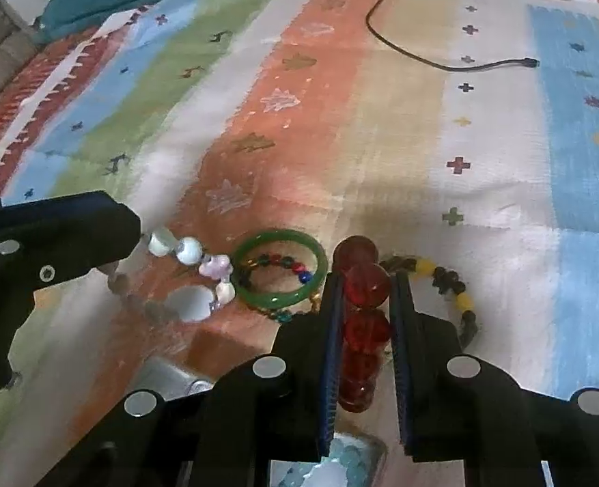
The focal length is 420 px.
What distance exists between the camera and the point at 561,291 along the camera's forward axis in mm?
258

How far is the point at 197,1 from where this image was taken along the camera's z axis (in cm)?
59.3

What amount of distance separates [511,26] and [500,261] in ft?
1.153

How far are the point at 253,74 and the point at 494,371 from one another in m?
0.454

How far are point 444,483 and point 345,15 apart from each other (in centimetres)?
53.3

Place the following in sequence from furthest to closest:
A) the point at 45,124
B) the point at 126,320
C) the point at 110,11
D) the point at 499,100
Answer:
the point at 110,11, the point at 45,124, the point at 499,100, the point at 126,320

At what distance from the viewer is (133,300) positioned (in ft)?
1.055

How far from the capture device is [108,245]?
0.122 m

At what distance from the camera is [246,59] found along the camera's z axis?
1.574 ft

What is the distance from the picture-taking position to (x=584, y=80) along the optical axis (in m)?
0.364

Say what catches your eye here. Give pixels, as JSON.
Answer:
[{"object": "white pearly bead bracelet", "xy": [193, 281]}, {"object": "pale blue bead bracelet", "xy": [320, 484]}]

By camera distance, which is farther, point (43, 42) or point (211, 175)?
point (43, 42)

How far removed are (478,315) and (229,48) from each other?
44.1 centimetres

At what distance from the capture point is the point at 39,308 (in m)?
0.338

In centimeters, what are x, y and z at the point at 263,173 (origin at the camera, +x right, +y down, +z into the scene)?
(-3.3, -6.2, 37.4)

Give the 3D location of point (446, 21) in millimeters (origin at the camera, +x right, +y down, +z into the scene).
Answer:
(181, -282, 457)

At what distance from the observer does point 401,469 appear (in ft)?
0.749
